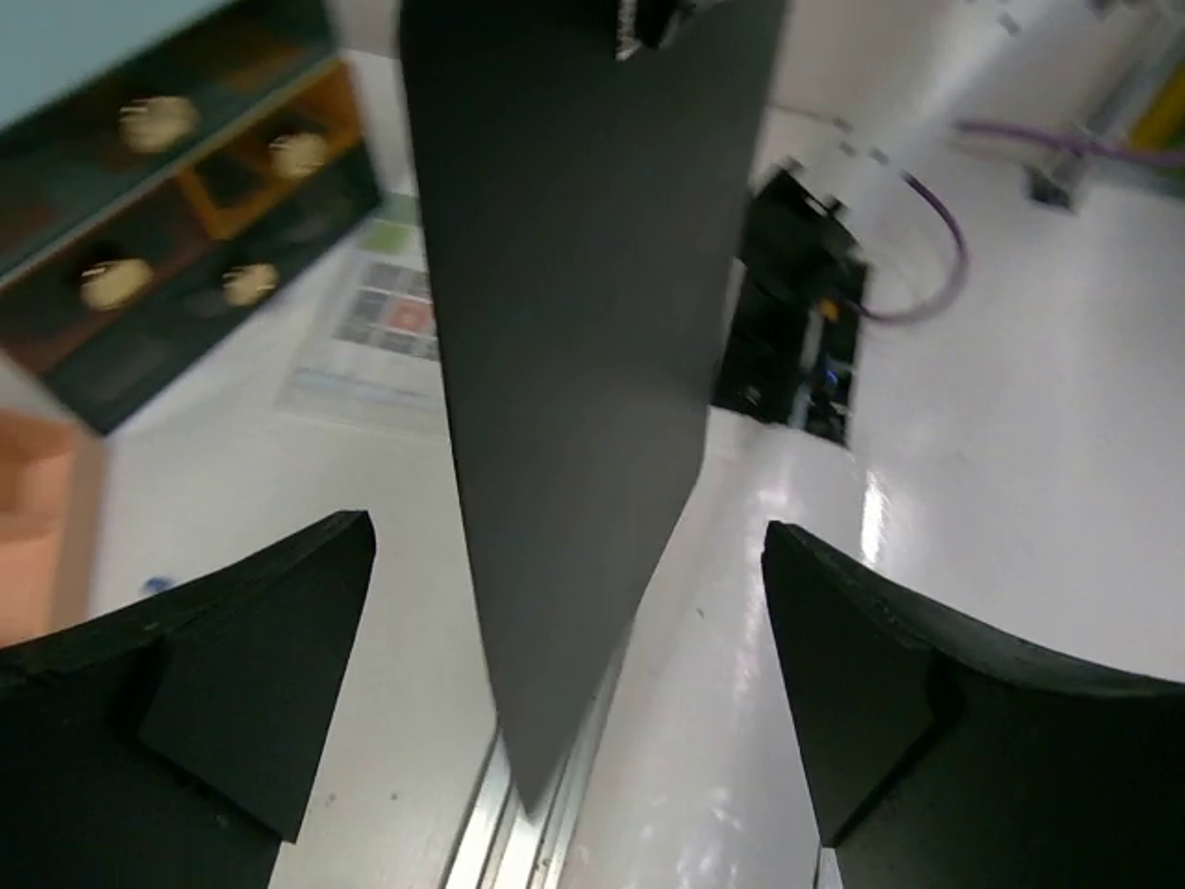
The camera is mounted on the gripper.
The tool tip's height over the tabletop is 36.4 cm.
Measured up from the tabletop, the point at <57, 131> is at 21.3 cm.
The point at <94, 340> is 8.1 cm above the tabletop.
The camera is 50.3 cm above the tabletop.
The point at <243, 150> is 13.6 cm above the tabletop.
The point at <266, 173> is 10.8 cm above the tabletop.
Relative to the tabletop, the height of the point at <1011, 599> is 0.0 cm.
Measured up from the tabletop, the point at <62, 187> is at 18.3 cm.
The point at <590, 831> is 0.0 cm above the tabletop.
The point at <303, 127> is 12.1 cm above the tabletop.
